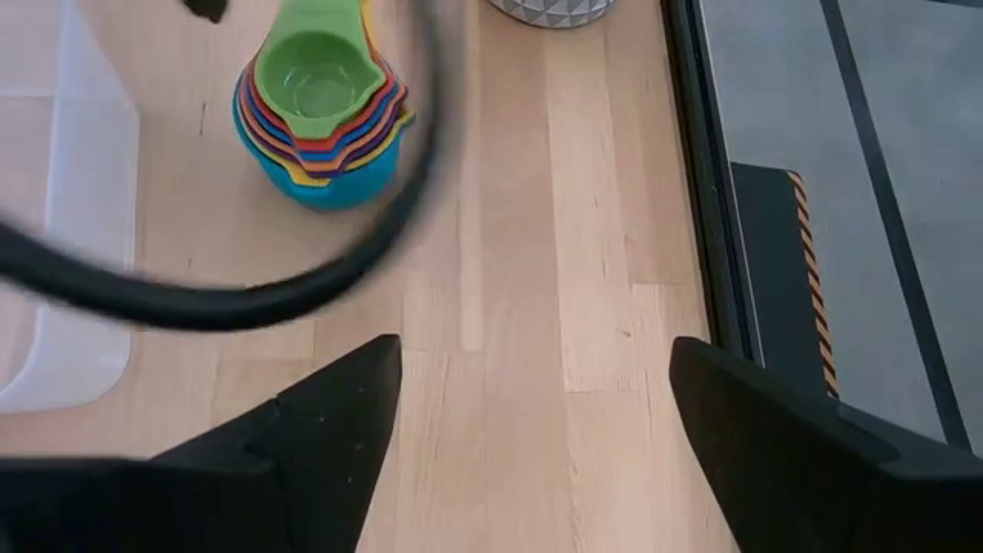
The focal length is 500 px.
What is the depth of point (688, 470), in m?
0.28
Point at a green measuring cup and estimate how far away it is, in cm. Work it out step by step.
Position in the image: (318, 74)
Endpoints: (256, 85), (368, 47)
Apparent size = √((368 - 256)² + (85 - 47)²) = 118 px
True size ≈ 5.6 cm
Depth = focal length · true size / apparent size = 500 · 5.6 / 118 = 23.7 cm
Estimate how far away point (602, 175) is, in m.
0.34
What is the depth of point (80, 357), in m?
0.24
